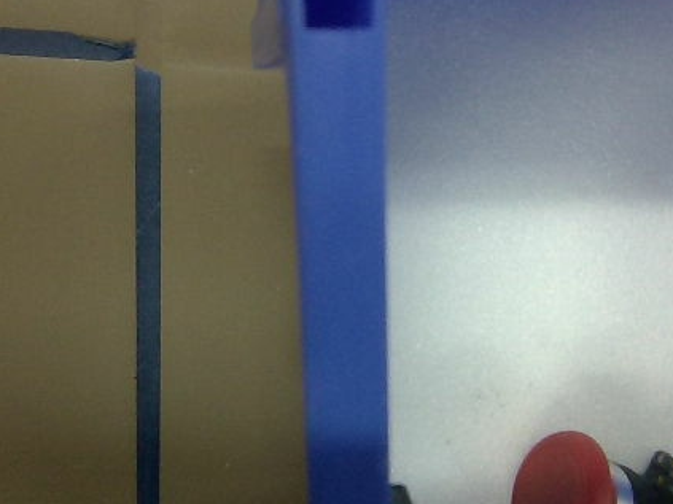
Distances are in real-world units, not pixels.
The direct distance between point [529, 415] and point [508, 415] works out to 0.9 cm.
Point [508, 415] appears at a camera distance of 32.7 cm.
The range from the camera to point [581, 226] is 31.6 cm.
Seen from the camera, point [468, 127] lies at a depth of 30.3 cm.
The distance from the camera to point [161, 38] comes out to 28.9 cm.
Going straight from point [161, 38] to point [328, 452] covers 22.6 cm.
